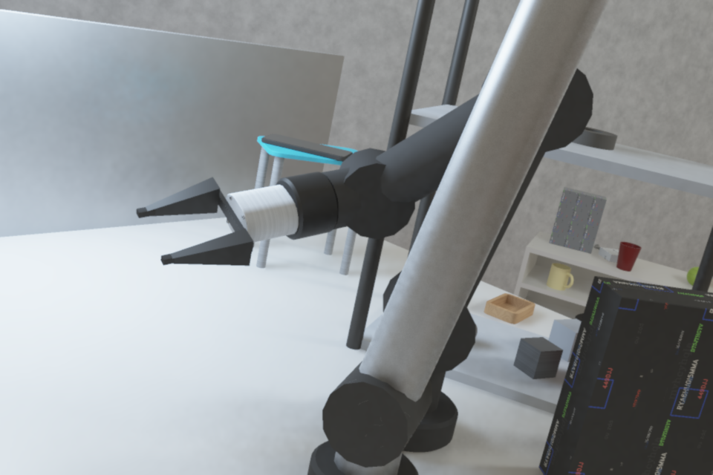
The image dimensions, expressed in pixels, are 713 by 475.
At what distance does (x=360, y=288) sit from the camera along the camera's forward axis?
43.06 inches

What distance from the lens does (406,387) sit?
2.352 feet

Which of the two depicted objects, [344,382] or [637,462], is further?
[637,462]

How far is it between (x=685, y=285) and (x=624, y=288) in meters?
2.11

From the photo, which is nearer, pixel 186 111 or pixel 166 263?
pixel 166 263

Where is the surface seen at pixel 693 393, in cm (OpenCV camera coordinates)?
(34.7, 16.1, 83.2)

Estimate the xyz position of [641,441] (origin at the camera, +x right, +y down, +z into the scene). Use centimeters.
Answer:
(29.6, 21.2, 84.0)

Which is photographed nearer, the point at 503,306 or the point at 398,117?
the point at 398,117

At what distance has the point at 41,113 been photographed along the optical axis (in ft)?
4.09

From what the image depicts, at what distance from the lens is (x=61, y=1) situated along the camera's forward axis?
2.91m

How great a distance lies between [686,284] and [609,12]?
1.64m

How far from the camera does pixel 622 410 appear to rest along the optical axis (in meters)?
0.82

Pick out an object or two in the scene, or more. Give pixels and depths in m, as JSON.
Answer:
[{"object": "cube", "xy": [538, 358], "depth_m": 1.095}]

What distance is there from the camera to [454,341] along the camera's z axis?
85.4 centimetres

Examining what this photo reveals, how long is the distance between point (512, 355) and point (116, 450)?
60.5 cm

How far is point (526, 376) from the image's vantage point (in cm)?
110.7

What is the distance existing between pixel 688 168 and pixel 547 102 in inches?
20.08

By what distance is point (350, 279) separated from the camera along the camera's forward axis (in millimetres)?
1400
